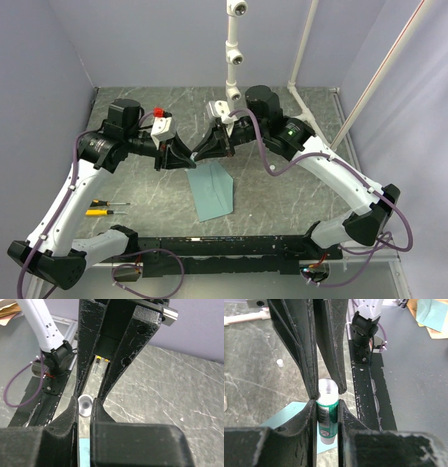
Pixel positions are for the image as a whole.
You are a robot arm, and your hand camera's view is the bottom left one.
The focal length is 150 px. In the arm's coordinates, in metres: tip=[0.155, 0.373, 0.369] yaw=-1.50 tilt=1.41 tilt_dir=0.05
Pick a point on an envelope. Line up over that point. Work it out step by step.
Envelope: pixel (83, 453)
Spot straight below the gripper: (81, 449)
Error right in the image ≈ -0.006 m
Error up in the image ≈ -0.055 m
Image right, in the arm's axes = (cos(yaw), sin(yaw)) = (cos(-1.50), sin(-1.50)) = (0.071, -0.997)
Image up, in the arm's axes = (-sin(yaw), cos(yaw)) = (0.997, 0.071)
Move = error right × image right + error up × image up = -0.006 × (0.071, -0.997) + (-0.055) × (0.997, 0.071) = (-0.055, 0.002) m
New position = tip + move = (0.155, 0.373) + (-0.055, 0.002) = (0.100, 0.375) m
Distance to move = √((-0.055)² + 0.002²) = 0.055 m
Lined up already (within 0.02 m)? 0.055 ≥ 0.02, so no
